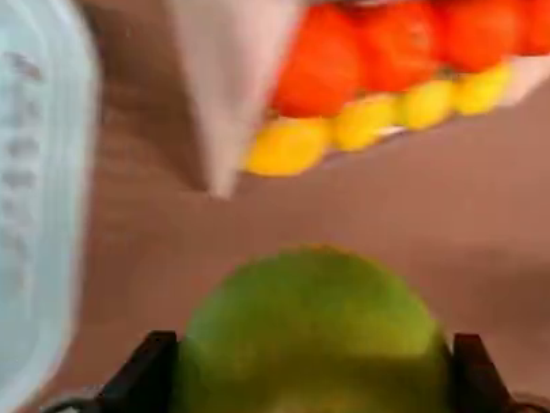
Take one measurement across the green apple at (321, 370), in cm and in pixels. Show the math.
True span: about 6.9 cm
Edge pixels: (177, 370), (448, 370)
Span in the image = 448 - 177 = 271 px
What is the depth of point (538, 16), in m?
0.403
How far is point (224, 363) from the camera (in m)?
0.125
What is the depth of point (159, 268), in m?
0.460
